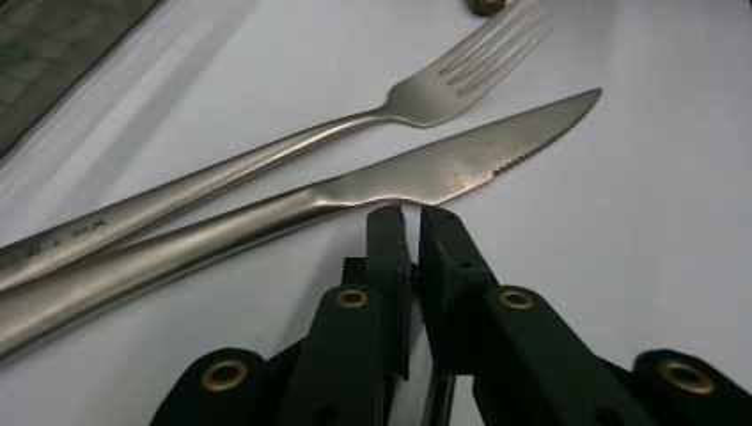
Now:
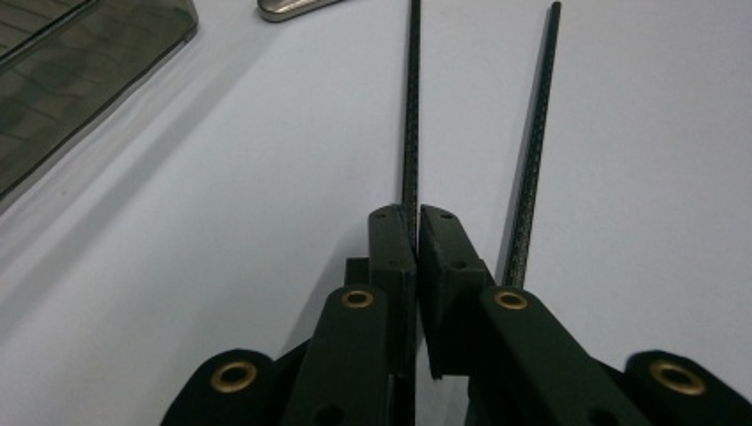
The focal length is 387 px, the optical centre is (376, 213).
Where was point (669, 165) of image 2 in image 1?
out of view
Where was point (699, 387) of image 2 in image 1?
on the gripper
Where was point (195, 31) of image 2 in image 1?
out of view
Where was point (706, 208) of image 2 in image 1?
out of view
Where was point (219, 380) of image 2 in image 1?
on the gripper
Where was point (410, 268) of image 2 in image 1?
on the gripper
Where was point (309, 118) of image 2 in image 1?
out of view
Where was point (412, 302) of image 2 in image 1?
on the gripper
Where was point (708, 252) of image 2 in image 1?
out of view
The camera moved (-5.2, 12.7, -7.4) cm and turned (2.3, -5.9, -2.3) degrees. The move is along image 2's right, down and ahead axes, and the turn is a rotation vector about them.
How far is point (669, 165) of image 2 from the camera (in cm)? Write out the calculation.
In image 1: out of view, so can't triangulate
Depth ≈ 13.8 cm
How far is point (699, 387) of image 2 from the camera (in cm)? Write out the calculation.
In image 1: it moves with the camera, so can't triangulate
Depth ≈ 5.2 cm
